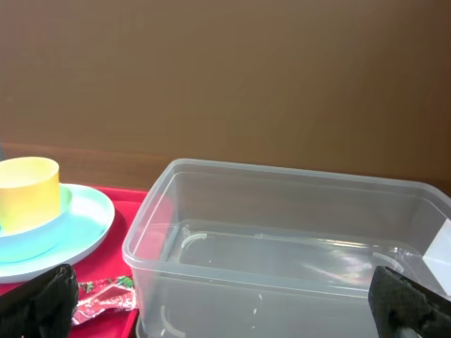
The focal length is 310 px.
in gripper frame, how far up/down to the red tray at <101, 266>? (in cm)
down 16.7 centimeters

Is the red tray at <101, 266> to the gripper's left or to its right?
left

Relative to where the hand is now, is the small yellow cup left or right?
left

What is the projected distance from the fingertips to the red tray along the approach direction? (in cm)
18.8 centimeters

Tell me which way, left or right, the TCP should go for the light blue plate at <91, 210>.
left

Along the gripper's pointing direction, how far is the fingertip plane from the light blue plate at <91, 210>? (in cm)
28.2 centimeters

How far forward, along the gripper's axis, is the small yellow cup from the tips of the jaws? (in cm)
19.9 centimeters

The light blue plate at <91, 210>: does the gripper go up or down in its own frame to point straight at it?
down

